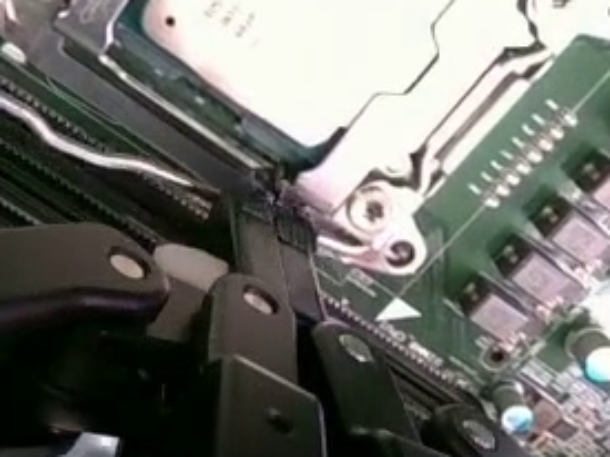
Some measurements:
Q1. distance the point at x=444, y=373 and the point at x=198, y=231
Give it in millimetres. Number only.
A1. 61

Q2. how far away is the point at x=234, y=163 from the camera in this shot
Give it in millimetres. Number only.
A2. 160

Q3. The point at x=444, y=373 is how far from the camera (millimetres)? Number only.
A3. 186

